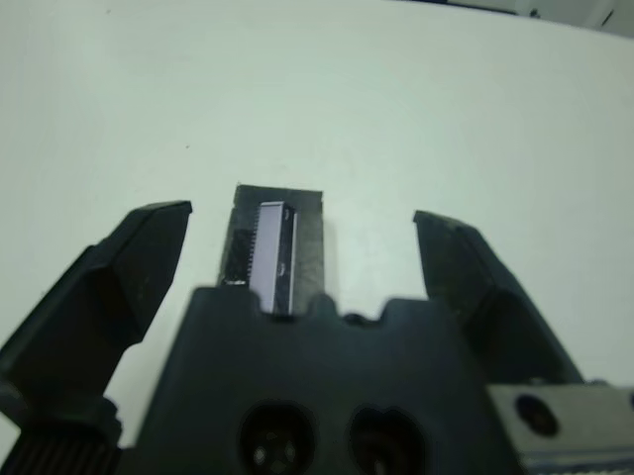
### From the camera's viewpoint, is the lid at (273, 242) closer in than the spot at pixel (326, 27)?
yep

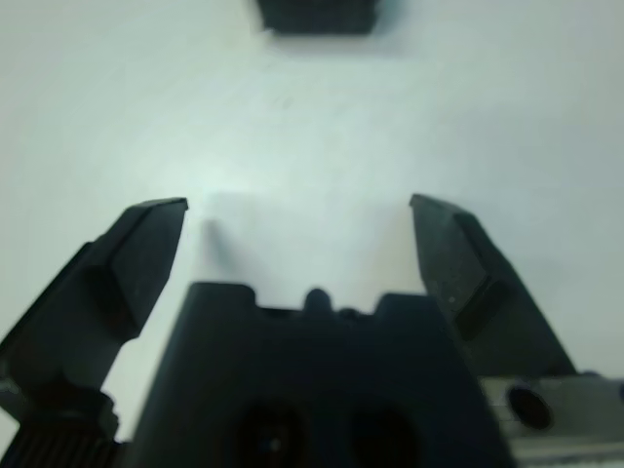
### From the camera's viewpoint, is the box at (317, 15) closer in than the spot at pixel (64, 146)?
yep

